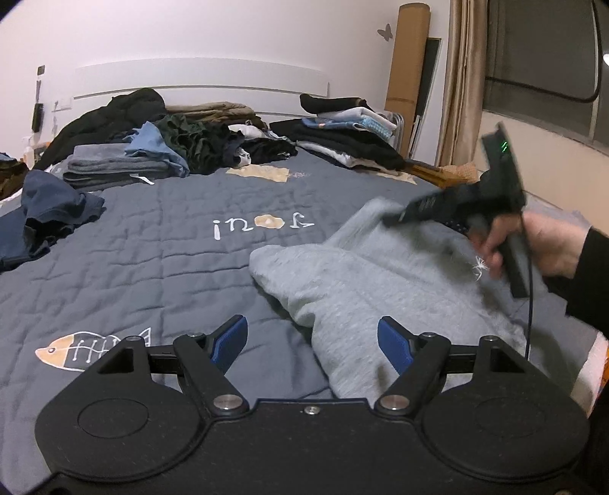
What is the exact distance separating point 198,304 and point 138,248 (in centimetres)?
16.4

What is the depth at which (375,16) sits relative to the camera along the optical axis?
5.160 feet

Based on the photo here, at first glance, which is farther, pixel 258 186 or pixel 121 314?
pixel 258 186

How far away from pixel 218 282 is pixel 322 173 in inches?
26.35

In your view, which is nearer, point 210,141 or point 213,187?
point 213,187

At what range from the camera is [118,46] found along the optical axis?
1.028 meters

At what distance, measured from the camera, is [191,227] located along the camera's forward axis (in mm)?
454

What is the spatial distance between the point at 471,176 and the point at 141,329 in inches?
64.33

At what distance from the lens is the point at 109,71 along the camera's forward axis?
1.056m

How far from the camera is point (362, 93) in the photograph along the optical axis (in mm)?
1853

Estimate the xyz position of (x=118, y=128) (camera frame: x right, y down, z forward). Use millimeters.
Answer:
(-855, -538, 957)

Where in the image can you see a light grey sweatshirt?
[354, 282]

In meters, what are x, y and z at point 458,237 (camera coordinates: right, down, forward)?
(0.317, -0.031, 0.565)

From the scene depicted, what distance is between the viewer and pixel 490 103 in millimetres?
1331

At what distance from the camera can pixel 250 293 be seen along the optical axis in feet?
1.056

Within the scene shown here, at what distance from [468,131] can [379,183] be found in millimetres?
972

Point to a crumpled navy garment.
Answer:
(46, 213)

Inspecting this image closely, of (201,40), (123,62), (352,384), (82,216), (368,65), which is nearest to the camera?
(352,384)

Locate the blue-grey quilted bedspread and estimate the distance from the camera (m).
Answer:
[152,259], 0.351 m

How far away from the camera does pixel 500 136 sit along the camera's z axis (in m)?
0.212
